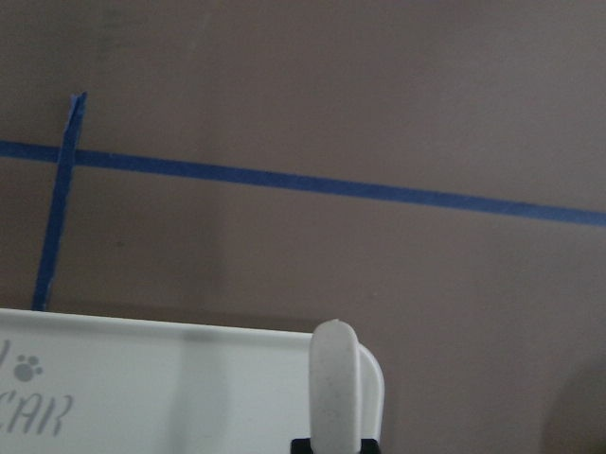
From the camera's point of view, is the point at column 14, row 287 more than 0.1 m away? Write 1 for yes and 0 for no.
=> 1
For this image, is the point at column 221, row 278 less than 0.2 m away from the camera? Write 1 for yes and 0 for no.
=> 0
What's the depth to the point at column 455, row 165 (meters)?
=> 0.280
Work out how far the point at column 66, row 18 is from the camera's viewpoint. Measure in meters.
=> 0.268
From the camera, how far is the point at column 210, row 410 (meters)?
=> 0.253
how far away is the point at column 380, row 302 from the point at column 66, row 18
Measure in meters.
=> 0.258
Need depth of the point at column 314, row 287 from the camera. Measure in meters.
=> 0.268
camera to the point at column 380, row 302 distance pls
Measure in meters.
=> 0.270
